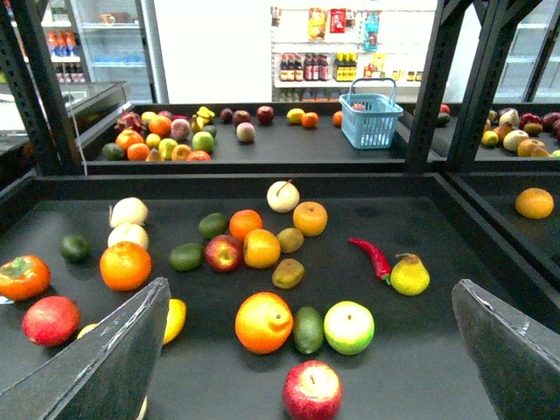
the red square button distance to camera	No red square button visible.
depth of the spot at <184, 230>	88.6 cm.
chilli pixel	<372, 255>
